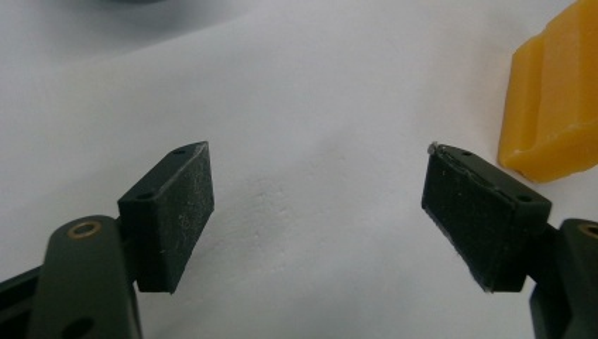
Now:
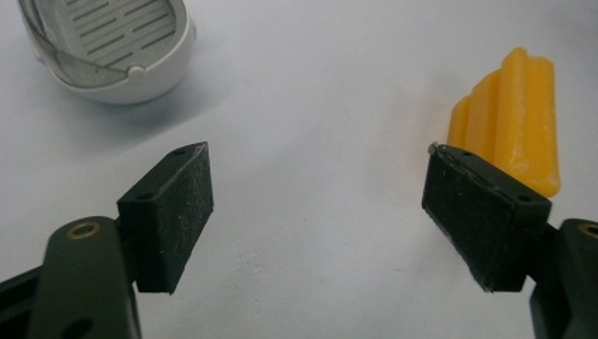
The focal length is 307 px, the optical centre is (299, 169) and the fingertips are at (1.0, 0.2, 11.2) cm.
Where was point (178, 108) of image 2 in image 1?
[188, 14]
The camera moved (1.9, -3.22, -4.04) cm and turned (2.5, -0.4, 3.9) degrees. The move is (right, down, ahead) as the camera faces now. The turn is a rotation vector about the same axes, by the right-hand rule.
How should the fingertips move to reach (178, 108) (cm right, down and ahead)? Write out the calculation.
Match in image 1: (188, 14)
Lens distortion: small
With the camera's turn undone = (188, 14) rotated by (-2.5, 0.4, -3.9) degrees = (183, 38)
Shift in y = 38 - 108 = -70 px
Pixels from centre = 38 - 169 = -131 px
Depth = (focal length * move down - pixels from centre * move ahead) / shift = (307 * (-3.22) - (-131) * (-4.04)) / (-70) = (-988.54 - 529.24) / (-70) = -1517.78 / (-70) = 21.7 cm
Right of the camera = (x - centre x) * depth / focal length = (178 - 299) * 21.7 / 307 = -8.6 cm
Down from the camera = (y - centre y) * depth / focal length = (108 - 169) * 21.7 / 307 = -4.3 cm
From the fingertips = (right, down, depth) - fingertips = (-8.6, -4.3, 21.7) - (1.0, 0.2, 11.2) = (-9.6, -4.5, 10.5) cm
Would closing now pinch that exact spot? no
